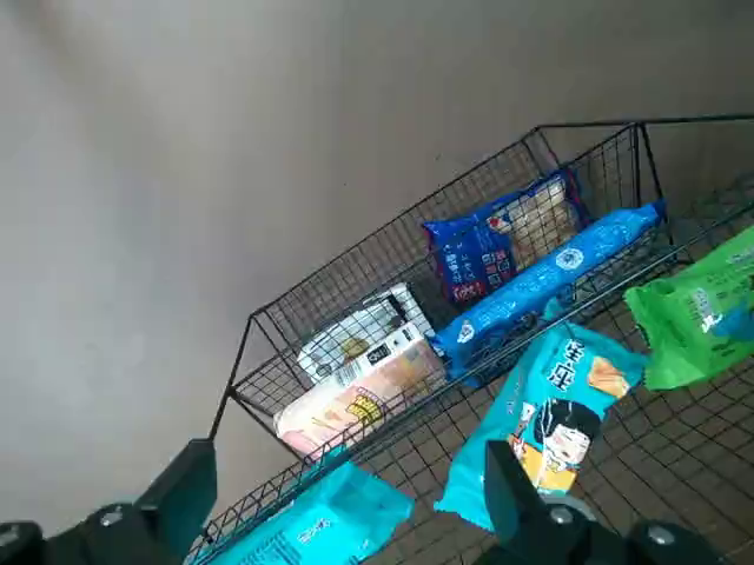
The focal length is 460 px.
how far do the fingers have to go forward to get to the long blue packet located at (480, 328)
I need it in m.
0.228 m
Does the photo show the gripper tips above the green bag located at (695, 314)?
no
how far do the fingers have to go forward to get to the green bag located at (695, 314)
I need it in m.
0.051 m
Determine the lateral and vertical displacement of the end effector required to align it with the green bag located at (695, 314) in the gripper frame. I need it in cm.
right 15.0 cm; up 3.5 cm
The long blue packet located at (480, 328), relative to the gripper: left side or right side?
right
